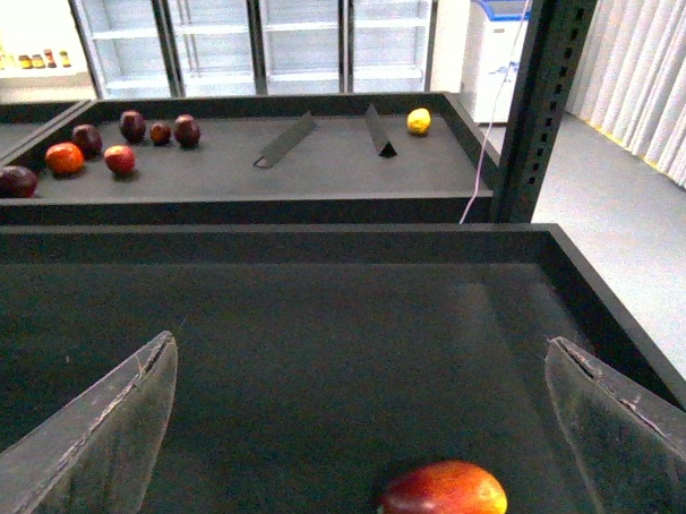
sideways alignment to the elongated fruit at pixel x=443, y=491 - Right: 10.3 centimeters.
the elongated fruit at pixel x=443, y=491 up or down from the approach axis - Down.
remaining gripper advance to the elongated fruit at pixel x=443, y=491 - 17.4 centimeters.
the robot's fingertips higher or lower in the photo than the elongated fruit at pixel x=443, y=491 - Higher.
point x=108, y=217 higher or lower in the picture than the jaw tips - Higher.
